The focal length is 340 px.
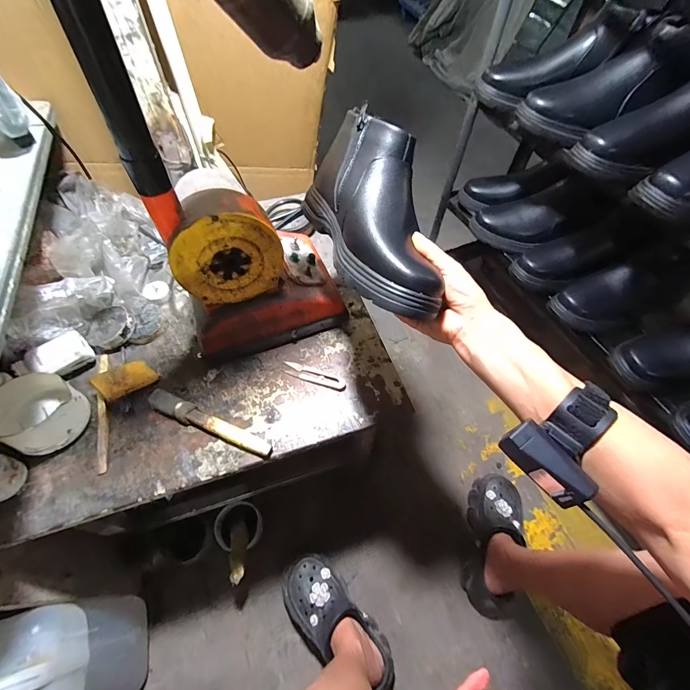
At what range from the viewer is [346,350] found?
1.776ft

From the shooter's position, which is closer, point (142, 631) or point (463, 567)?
point (142, 631)

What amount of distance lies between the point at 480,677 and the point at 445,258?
39.7 cm

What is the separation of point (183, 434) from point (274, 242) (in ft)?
0.932

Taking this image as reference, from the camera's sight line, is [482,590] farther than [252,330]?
Yes

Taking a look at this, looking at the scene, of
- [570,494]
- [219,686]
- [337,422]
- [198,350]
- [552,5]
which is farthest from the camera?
[552,5]

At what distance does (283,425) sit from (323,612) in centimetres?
36.5

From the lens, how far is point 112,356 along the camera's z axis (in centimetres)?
51.7

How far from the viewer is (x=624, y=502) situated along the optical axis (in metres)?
0.264

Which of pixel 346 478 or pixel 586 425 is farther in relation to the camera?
pixel 346 478

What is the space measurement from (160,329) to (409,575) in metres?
0.690

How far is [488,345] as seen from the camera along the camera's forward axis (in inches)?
12.81

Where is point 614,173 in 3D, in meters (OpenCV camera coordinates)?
(0.388, -0.247, 0.485)

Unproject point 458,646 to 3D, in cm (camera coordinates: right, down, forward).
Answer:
(21.7, 57.8, 64.5)

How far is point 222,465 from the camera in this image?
0.437 metres

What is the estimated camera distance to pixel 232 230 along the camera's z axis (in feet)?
1.248

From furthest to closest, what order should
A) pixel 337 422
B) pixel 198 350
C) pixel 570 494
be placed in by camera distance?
pixel 198 350, pixel 337 422, pixel 570 494

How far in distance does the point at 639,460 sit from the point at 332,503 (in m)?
0.620

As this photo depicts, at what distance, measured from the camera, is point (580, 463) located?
0.929 ft

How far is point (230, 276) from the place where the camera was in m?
0.426

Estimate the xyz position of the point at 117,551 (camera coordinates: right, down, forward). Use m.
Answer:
(-0.391, 0.355, 0.580)

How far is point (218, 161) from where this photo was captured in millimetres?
640

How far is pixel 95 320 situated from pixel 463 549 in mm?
819
